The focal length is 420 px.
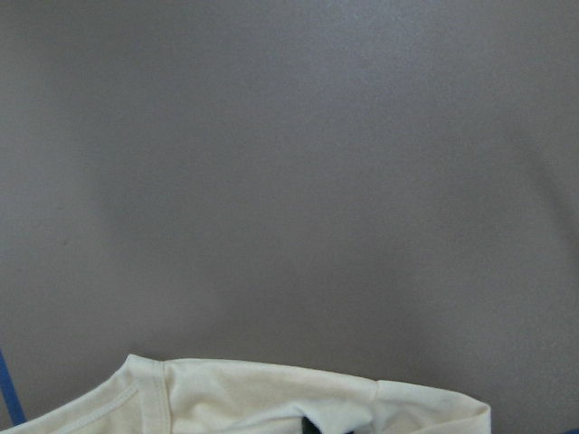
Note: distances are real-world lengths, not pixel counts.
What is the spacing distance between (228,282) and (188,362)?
4.9 cm

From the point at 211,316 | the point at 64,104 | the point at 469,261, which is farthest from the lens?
the point at 64,104

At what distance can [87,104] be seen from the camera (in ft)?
0.815

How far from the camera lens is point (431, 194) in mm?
209

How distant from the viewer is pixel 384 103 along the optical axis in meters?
0.214

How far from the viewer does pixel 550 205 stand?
198mm

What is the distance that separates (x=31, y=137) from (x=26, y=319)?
0.112 m

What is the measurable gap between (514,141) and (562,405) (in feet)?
0.418

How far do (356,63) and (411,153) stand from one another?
0.179 feet

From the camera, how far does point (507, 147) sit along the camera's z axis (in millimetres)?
202

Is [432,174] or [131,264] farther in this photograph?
[131,264]

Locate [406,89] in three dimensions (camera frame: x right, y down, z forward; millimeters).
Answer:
(59, -64, 211)

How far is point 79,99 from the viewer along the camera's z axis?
250 mm

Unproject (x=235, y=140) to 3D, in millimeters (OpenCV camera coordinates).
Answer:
(-30, -41, 229)

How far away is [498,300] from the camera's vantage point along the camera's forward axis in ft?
0.664

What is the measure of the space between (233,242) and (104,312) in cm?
9.0

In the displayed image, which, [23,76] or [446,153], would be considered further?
[23,76]

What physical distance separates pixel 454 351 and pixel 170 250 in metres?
0.159

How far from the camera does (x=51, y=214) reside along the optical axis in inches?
9.95

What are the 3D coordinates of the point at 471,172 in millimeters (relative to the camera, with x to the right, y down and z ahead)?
(89, -21, 205)

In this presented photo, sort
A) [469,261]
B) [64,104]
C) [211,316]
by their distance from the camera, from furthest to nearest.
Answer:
[64,104] > [211,316] > [469,261]

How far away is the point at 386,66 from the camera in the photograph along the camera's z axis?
0.213 meters

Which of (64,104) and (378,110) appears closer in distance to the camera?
(378,110)
